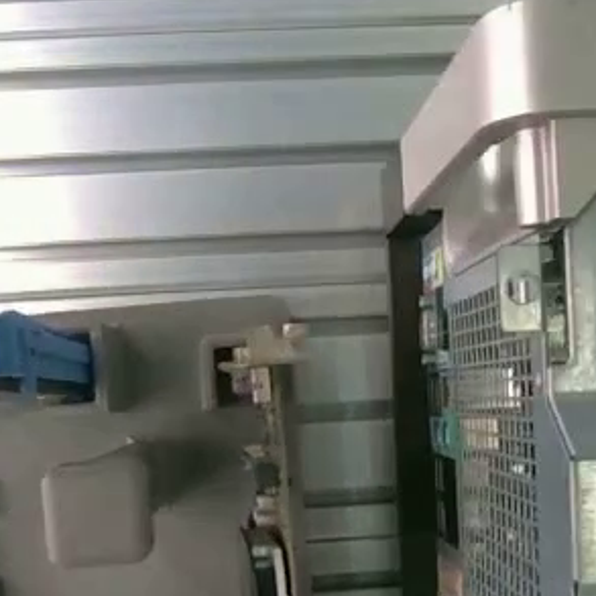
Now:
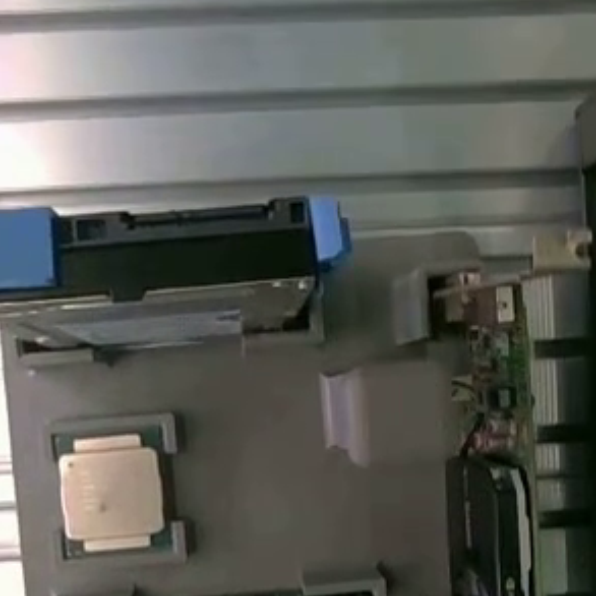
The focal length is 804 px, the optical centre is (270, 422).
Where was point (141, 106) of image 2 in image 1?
out of view
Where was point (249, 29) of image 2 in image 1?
[58, 93]
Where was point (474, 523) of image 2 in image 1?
out of view
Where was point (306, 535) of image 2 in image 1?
out of view
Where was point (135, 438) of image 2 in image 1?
out of view
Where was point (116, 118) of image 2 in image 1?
out of view
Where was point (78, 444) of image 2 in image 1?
out of view
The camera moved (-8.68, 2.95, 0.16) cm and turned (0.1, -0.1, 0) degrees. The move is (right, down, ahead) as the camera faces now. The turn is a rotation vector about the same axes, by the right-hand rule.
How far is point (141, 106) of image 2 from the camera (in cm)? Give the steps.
Match in image 1: out of view, so can't triangulate
Depth ≈ 36.3 cm
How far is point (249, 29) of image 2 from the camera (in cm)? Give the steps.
Match in image 1: (58, 93)
Lens distortion: small
With the camera's turn undone = (58, 93) rotated by (-0.1, 0.1, 0) degrees = (60, 95)
Disparity in x = 60 - 249 = -189 px
Pixels from centre = 60 - 270 = -210 px
Depth = (focal length × move right - pixels from centre × move ahead) / disparity = (804 × (-8.68) - (-210) × 0.16) / (-189) = (-6978.72 - (-33.6)) / (-189) = -6945.12 / (-189) = 36.7 cm
